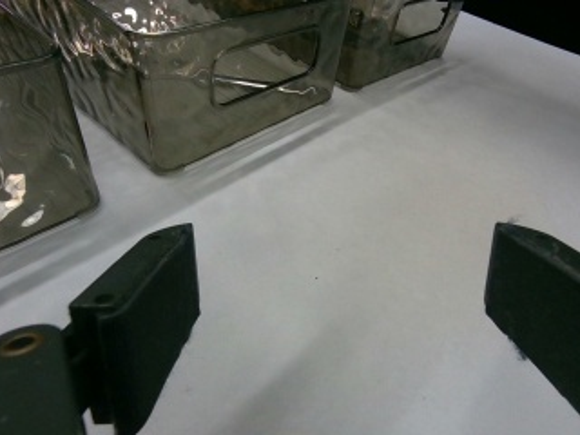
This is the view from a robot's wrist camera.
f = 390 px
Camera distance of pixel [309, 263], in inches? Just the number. 7.3
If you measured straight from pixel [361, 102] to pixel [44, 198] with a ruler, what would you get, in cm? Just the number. 22.2
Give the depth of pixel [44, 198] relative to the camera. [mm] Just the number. 172
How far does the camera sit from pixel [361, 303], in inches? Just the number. 6.9
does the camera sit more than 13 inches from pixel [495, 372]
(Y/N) N.
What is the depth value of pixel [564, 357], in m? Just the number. 0.072
